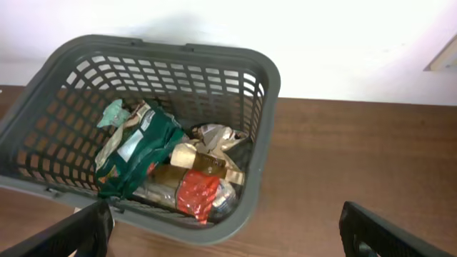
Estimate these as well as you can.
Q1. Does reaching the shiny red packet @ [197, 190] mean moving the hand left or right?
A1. left

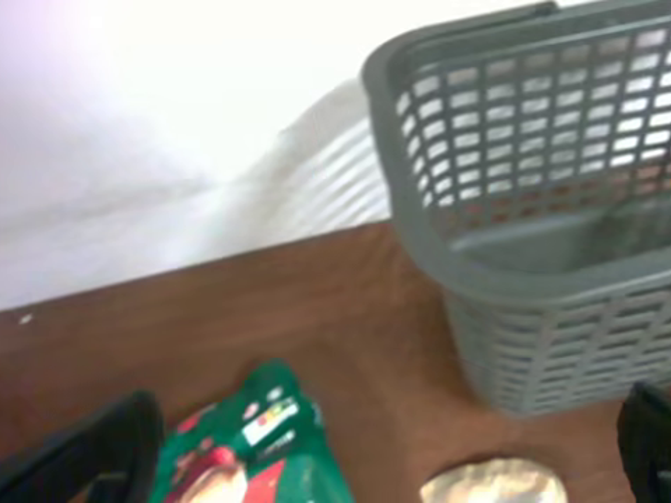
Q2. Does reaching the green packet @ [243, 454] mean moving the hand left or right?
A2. left

